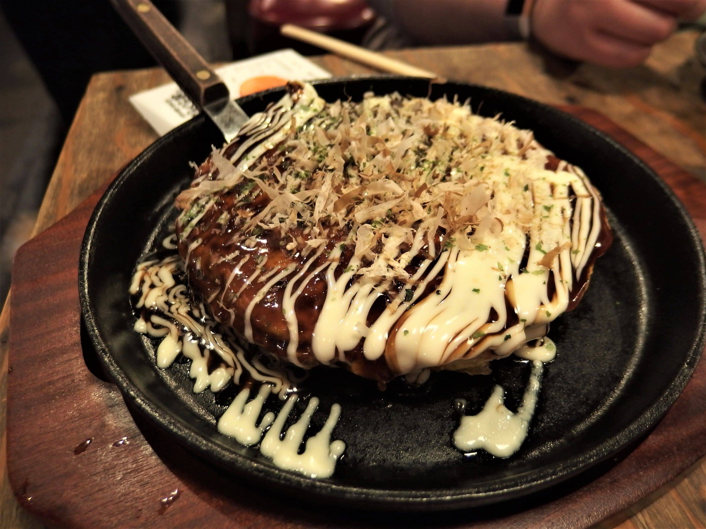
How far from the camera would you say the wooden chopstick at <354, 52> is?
It's 41.0 cm away.
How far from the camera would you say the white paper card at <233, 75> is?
It's 38.1 cm away.
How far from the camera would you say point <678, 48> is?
It's 44.9 cm away.
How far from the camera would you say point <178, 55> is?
It's 28.9 cm away.
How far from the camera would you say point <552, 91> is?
It's 40.3 cm away.
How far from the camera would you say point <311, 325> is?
It's 21.8 cm away.
